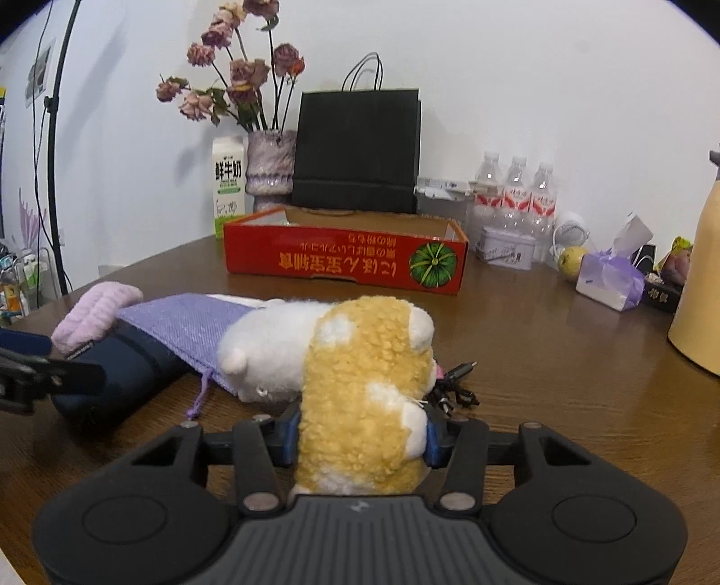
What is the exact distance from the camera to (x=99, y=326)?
22.2cm

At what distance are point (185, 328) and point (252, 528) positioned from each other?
215mm

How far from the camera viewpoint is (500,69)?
531 mm

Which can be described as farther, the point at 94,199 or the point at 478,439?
the point at 94,199

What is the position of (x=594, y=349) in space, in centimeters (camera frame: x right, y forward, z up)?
(25.4, 29.9, -2.7)

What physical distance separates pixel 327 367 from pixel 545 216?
0.671 meters

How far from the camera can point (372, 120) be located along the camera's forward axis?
0.564m

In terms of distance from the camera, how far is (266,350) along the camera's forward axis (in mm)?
147

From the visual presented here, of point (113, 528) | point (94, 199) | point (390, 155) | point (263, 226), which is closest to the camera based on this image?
point (113, 528)

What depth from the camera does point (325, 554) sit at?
43 millimetres

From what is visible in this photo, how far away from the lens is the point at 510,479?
0.500ft

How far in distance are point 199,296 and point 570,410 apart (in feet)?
1.076

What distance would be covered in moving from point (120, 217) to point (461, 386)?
1265 millimetres

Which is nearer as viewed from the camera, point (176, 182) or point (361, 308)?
point (361, 308)

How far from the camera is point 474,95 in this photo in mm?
578

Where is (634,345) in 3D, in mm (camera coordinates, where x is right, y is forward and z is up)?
(339, 312, -26)

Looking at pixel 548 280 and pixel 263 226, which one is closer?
pixel 263 226

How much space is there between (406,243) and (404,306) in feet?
0.889

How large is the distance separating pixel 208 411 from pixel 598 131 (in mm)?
871

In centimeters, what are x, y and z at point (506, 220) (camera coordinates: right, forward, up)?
(30.4, 63.4, 21.9)

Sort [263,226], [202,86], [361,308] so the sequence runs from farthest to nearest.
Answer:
[202,86], [263,226], [361,308]

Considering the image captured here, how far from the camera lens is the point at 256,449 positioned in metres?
0.077

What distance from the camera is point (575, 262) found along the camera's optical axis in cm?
50.7
